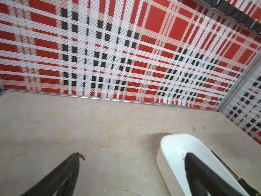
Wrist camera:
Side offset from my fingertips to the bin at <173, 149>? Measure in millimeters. Compared with the fingertips, the bin at <173, 149> sits off to the side by 141 mm right.
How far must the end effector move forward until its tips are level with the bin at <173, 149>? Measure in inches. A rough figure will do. Projected onto the approach axis, the distance from the fingertips to the bin at <173, 149> comes to 7 in.
